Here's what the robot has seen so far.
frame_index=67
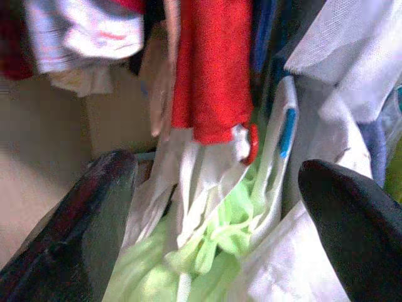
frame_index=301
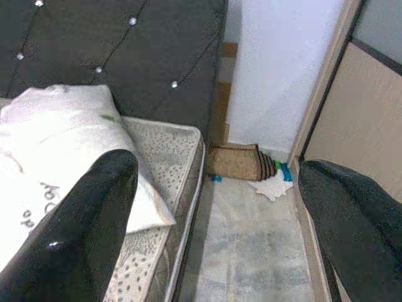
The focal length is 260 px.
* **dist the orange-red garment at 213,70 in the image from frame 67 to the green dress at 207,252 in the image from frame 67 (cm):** 19.4
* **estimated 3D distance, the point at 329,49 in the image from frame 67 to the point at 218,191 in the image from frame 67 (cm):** 16.4
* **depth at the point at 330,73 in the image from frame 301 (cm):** 106.8
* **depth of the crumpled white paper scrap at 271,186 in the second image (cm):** 121.7
